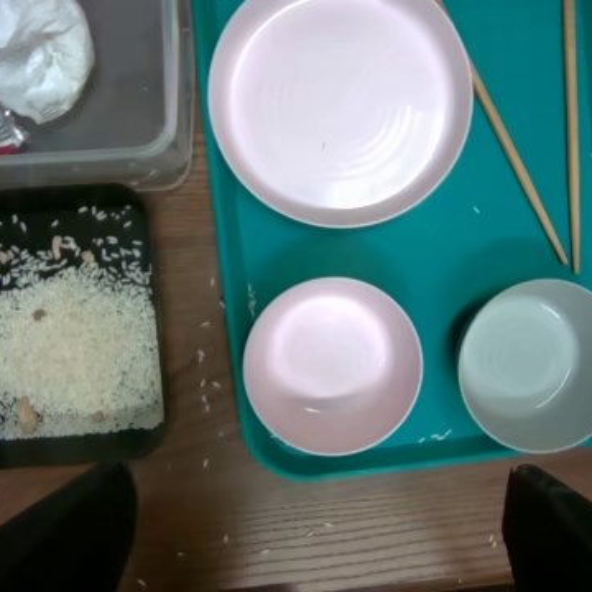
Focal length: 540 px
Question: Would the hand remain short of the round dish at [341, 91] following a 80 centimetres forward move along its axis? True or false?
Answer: False.

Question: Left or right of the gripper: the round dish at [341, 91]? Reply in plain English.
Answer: Right.

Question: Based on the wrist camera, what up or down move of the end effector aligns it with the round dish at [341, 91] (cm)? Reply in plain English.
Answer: 3.6 centimetres up in the tool frame.

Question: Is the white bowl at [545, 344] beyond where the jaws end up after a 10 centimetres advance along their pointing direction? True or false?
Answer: True.

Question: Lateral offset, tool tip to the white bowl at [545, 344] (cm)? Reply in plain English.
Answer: 17.0 centimetres to the right or so.

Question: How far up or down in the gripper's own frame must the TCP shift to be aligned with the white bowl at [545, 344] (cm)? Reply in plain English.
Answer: The gripper should go 13.9 centimetres down.

